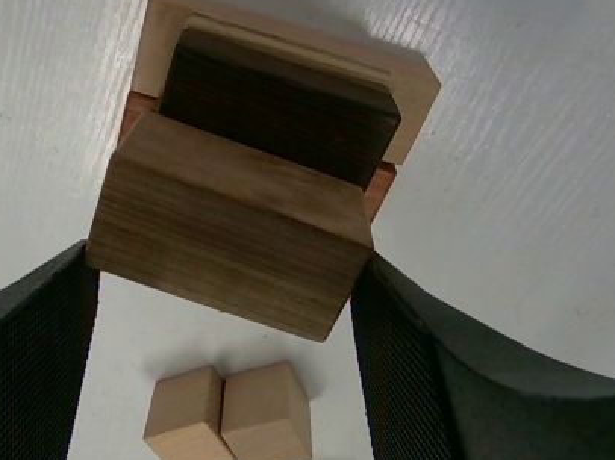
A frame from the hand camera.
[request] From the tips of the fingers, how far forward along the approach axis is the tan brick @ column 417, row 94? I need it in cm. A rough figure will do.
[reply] I'd say 5 centimetres.
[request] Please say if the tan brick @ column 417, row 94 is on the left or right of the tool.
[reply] Hmm, right.
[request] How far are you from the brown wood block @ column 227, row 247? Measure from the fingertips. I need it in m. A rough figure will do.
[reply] I estimate 0.02 metres.
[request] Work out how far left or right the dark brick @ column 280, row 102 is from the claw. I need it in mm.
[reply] 14 millimetres to the right, approximately.
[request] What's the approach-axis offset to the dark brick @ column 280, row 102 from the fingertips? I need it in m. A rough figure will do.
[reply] Roughly 0.03 metres ahead of the tips.
